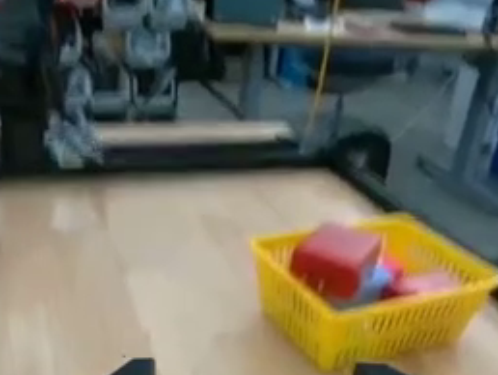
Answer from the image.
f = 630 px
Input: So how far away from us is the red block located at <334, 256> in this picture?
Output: That's 416 mm.
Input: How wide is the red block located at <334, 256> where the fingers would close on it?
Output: I'd estimate 47 mm.
